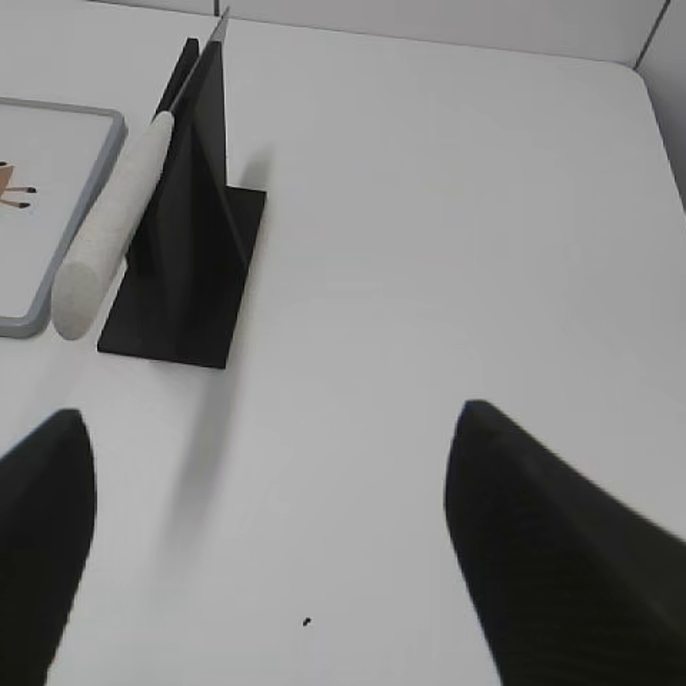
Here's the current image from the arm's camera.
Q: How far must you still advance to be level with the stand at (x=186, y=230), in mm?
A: 278
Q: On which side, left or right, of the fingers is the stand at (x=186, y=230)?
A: left
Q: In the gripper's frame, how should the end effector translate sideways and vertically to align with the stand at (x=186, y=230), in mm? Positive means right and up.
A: (-45, -45)
